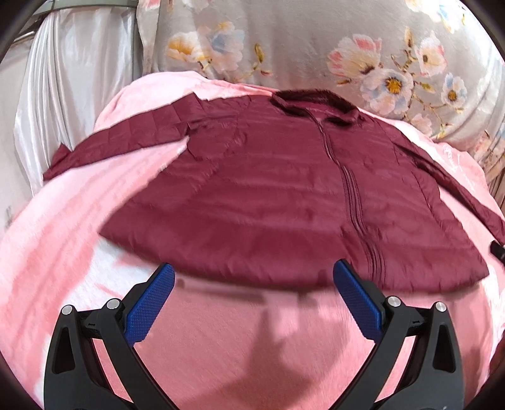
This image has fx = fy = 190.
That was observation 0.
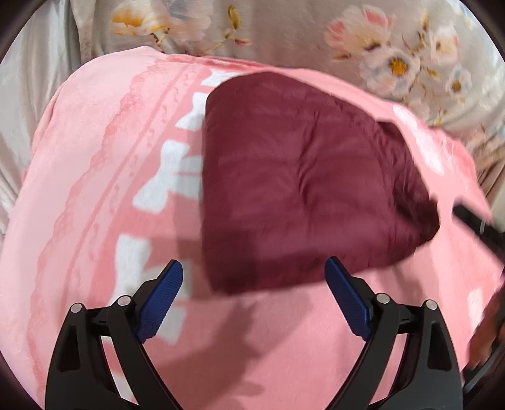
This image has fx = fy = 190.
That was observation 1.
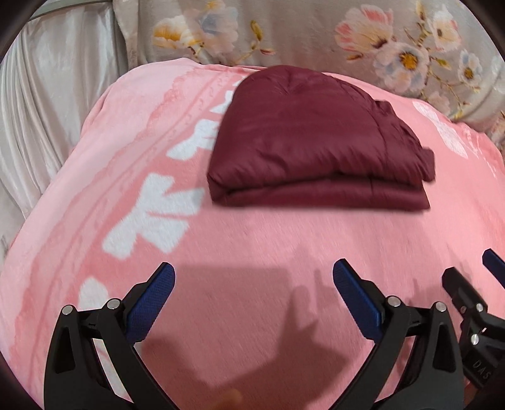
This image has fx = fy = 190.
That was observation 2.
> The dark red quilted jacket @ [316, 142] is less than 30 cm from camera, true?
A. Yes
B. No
A
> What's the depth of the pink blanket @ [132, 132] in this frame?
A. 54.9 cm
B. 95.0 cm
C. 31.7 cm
C
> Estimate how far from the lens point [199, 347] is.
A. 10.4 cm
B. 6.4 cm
A
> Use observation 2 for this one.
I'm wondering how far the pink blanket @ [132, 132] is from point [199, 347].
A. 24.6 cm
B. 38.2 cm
B
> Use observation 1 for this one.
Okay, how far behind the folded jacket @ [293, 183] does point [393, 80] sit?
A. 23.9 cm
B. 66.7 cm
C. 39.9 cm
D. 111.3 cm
A
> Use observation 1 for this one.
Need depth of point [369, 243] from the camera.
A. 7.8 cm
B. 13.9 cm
B
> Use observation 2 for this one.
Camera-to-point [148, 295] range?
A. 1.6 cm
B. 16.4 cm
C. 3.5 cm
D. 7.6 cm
D
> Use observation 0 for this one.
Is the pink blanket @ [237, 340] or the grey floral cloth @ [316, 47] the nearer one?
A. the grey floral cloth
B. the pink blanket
B
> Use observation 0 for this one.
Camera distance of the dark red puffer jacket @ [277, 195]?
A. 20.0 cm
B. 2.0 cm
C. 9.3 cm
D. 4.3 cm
A
